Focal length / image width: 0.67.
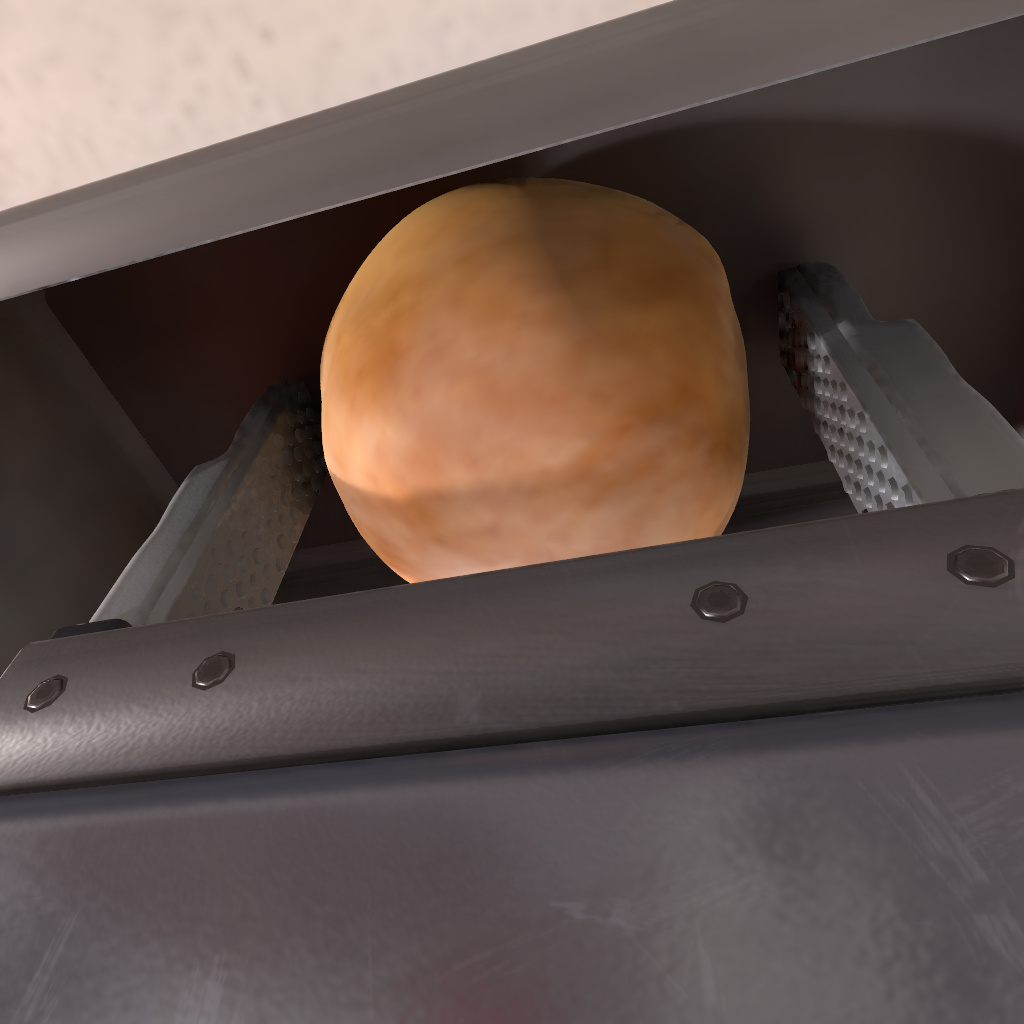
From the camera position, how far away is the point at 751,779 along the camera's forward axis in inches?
1.88

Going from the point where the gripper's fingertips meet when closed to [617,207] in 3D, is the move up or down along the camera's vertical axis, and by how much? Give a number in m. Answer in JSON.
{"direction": "up", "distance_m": 0.018}

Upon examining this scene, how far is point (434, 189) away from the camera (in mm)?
135

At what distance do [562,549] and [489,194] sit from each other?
0.059 meters

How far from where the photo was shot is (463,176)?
0.436 ft

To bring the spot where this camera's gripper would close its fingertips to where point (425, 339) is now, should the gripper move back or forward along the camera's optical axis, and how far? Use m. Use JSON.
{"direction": "back", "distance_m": 0.046}

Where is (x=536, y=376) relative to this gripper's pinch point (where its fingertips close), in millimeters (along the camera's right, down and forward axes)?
(-1, 11, -49)

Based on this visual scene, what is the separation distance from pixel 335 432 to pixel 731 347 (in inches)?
2.69

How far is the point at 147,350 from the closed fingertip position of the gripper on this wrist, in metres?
0.089

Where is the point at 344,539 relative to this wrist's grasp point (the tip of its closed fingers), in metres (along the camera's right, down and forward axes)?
(-0.052, 0.039, 0.043)

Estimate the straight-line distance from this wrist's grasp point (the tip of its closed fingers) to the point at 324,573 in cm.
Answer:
8.8

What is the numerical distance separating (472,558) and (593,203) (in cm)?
6.1

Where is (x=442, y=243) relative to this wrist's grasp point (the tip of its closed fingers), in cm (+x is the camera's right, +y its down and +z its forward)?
(-1.6, -1.1, -4.2)

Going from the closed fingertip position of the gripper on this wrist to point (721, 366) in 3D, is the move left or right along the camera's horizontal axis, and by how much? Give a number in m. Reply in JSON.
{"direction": "right", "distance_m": 0.029}

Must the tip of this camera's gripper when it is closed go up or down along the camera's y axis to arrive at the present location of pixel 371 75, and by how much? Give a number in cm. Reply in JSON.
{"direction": "up", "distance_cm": 4.6}

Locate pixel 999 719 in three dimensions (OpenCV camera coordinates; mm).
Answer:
(33, 14, 47)

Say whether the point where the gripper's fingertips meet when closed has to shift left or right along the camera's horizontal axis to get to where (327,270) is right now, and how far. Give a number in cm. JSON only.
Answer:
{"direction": "left", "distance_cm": 4.3}

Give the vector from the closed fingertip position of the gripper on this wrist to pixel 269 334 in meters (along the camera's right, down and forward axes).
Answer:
(-0.059, -0.008, 0.004)

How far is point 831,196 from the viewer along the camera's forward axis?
132mm

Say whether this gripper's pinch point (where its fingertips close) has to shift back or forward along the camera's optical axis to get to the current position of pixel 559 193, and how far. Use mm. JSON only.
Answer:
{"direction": "back", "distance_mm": 40}
